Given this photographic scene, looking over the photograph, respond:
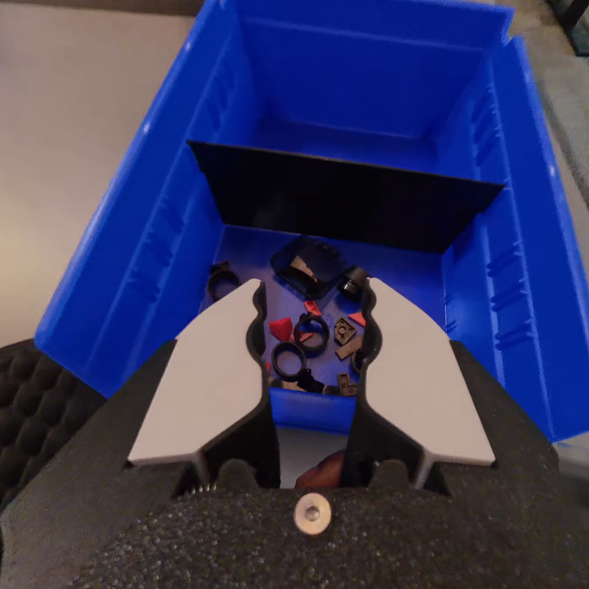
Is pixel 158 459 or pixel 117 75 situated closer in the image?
pixel 158 459

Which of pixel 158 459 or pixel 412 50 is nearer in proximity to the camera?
pixel 158 459

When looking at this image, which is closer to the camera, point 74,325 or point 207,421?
point 207,421

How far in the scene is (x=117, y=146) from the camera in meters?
0.300

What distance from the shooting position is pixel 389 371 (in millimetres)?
79

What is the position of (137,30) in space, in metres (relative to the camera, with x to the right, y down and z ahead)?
(-0.178, -0.304, 0.377)

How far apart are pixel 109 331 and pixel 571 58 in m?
2.424

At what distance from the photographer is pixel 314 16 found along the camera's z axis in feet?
0.783

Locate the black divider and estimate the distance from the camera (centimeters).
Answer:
[344,195], 21.0 centimeters

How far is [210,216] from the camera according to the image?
235 mm

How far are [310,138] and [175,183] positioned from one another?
0.169 m

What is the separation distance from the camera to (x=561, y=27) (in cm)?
162.5

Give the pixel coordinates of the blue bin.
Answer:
(144,238)

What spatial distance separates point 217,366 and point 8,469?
0.176 meters

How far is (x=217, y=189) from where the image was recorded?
226 mm

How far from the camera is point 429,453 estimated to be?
0.060 metres

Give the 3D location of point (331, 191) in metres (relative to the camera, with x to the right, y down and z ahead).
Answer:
(0.026, -0.070, 0.208)

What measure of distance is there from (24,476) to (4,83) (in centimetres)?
37.4

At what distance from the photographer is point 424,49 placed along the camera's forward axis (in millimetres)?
241
